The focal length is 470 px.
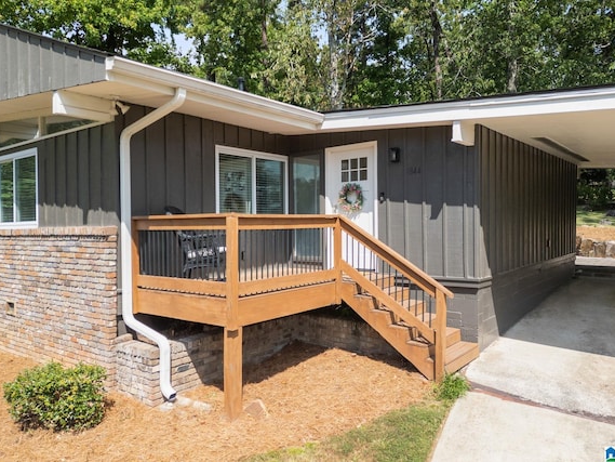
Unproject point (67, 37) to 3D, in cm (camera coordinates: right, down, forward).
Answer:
(-930, -750, 1814)

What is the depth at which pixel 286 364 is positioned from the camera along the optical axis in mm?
6320

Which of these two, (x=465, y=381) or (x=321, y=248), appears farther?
(x=321, y=248)

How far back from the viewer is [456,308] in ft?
20.8

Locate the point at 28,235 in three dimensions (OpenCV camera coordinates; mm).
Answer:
(-3781, 59, 6338)

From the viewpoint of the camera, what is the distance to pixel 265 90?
18.5 meters

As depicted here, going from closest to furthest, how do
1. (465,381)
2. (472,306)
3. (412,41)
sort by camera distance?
(465,381), (472,306), (412,41)

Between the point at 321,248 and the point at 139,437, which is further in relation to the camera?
the point at 321,248

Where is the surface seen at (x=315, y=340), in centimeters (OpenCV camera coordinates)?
(11, 161, 695)

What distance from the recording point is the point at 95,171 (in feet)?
18.4

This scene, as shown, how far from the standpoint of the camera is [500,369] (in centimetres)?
568

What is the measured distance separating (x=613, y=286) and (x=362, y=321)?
598cm

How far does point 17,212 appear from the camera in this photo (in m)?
6.74

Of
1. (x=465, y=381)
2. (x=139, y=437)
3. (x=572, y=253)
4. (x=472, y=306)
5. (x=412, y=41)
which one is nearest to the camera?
(x=139, y=437)

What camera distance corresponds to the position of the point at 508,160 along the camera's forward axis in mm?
7108

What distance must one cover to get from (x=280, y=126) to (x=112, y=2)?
47.4ft

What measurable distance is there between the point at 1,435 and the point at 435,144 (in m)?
6.04

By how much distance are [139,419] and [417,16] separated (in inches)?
690

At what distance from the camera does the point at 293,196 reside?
7825 mm

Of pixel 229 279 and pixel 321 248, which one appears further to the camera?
pixel 321 248

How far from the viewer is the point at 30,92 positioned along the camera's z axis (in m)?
5.23

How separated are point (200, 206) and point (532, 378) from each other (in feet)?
14.9

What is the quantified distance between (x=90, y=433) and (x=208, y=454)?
4.60ft
